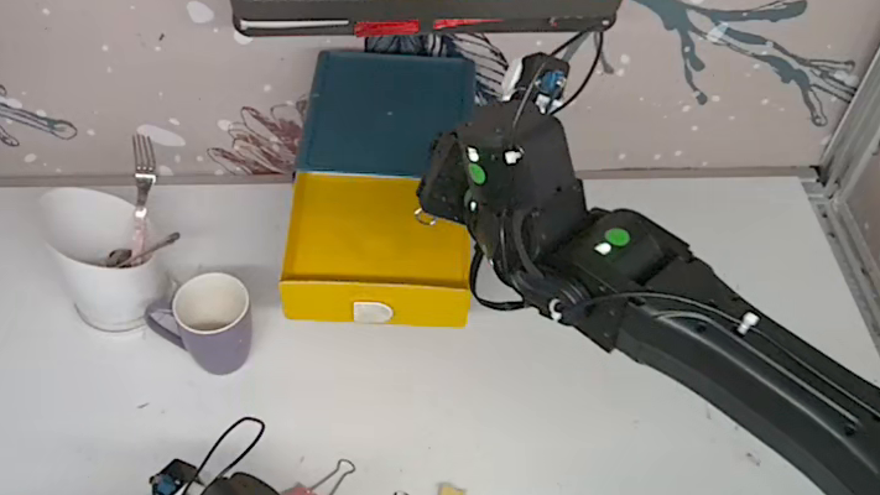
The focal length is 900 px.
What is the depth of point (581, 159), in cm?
125.3
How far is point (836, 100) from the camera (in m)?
1.211
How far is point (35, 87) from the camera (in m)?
1.174
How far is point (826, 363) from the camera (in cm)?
51.5
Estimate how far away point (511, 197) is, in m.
0.595
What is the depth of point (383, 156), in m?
0.944
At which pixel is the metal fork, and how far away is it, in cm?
(144, 152), 104.0 cm
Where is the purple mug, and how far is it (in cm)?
(211, 312), 101.5 cm
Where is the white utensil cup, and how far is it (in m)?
(90, 234), 1.053 m
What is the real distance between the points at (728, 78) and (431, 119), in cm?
46.2
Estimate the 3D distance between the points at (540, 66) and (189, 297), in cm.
48.6
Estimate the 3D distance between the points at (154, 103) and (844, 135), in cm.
92.5
